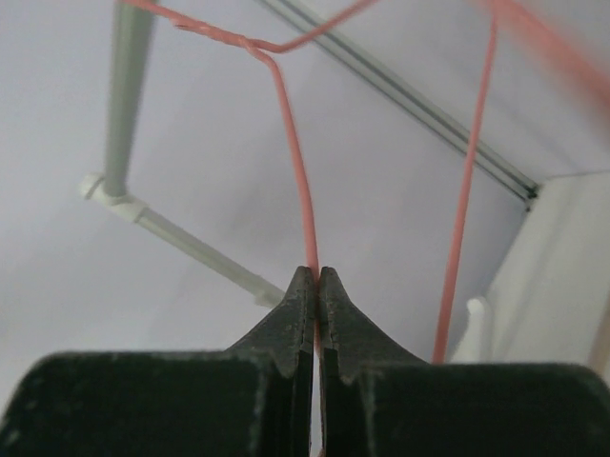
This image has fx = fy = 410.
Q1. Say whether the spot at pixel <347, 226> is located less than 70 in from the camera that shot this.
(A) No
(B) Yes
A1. (B) Yes

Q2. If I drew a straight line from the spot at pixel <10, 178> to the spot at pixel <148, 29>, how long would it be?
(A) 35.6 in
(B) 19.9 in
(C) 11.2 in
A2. (B) 19.9 in

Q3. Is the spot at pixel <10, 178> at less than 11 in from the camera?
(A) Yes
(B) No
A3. (B) No

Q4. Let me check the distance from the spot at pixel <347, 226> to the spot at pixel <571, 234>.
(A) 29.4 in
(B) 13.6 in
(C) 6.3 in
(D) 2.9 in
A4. (B) 13.6 in

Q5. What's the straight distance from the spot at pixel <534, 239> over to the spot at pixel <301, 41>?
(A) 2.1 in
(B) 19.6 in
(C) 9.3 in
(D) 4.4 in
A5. (B) 19.6 in

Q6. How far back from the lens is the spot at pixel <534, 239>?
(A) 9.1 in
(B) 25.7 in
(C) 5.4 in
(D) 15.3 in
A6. (B) 25.7 in

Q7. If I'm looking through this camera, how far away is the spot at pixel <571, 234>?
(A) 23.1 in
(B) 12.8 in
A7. (A) 23.1 in

